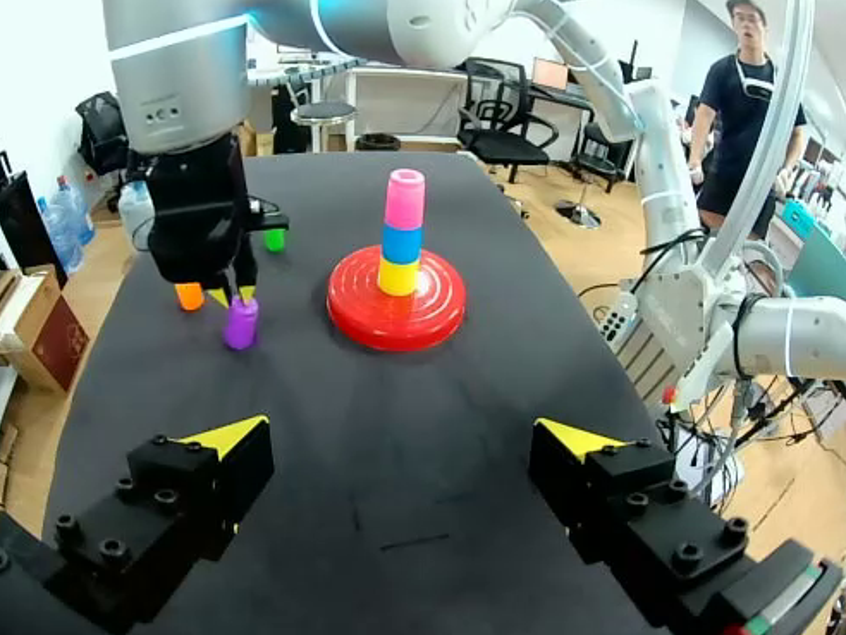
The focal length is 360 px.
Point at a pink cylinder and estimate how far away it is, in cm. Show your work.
Pixel: (404, 198)
Edges: (404, 169), (404, 229)
Size in pixels = 229 - 169 = 60 px
Real size ≈ 6.3 cm
Distance = focal length × real size / size in pixels = 360 × 6.3 / 60 = 37.8 cm
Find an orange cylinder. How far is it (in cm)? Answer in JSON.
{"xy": [191, 298], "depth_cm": 40.8}
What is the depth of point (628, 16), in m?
2.192
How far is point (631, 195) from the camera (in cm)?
300.6
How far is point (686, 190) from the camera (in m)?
0.478
